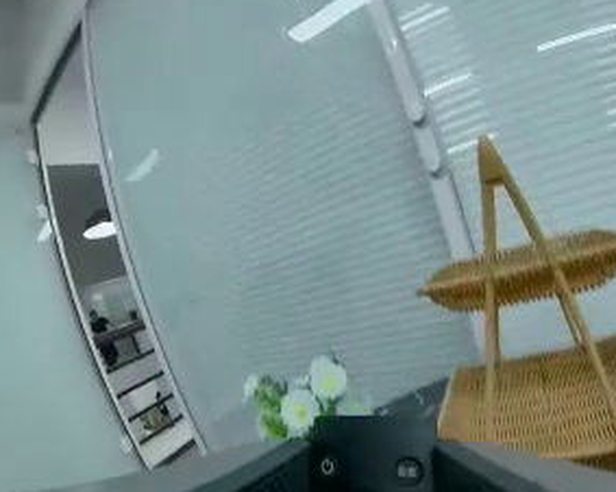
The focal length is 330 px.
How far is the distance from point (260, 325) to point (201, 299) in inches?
9.01

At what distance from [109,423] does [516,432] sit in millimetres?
2106

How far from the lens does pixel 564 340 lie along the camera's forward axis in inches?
17.84

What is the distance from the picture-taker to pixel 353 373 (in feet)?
2.367

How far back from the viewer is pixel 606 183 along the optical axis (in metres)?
0.397

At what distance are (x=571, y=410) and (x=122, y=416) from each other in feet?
7.110

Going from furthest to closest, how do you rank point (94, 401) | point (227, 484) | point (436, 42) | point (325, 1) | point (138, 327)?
1. point (138, 327)
2. point (94, 401)
3. point (325, 1)
4. point (436, 42)
5. point (227, 484)

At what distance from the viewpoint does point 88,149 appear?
2.126 metres

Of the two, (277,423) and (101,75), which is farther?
(101,75)

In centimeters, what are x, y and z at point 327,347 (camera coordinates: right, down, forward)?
(4.2, 23.8, 75.0)

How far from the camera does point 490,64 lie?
0.476 meters

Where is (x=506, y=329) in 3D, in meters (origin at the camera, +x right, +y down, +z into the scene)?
(0.360, 0.151, 0.518)

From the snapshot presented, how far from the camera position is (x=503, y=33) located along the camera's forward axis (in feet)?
1.489

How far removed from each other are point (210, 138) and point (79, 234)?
11.152 ft

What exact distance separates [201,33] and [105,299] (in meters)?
3.390

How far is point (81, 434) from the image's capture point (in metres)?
1.533

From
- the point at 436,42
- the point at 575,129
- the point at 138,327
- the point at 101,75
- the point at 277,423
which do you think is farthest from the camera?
the point at 138,327

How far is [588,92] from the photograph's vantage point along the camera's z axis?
39.2 centimetres

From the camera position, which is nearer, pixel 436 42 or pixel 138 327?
pixel 436 42

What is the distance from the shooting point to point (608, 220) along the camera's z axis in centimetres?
40.1

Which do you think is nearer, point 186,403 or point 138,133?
point 138,133

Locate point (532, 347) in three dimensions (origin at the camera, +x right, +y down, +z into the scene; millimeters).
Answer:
(402, 180, 489)

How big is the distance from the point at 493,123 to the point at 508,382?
42.1 centimetres
